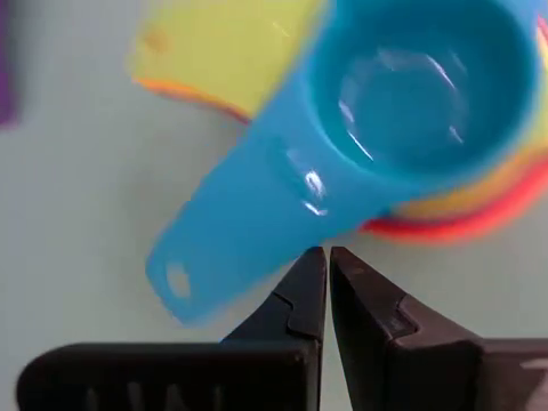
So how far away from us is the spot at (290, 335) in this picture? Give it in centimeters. approximately 6.0 cm
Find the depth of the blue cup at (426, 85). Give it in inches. approximately 4.3 in
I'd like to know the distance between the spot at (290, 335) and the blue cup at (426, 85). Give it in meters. approximately 0.088 m
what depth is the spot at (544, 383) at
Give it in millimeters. approximately 34 mm
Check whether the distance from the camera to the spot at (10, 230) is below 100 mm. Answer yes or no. no
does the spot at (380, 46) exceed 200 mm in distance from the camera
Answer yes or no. no
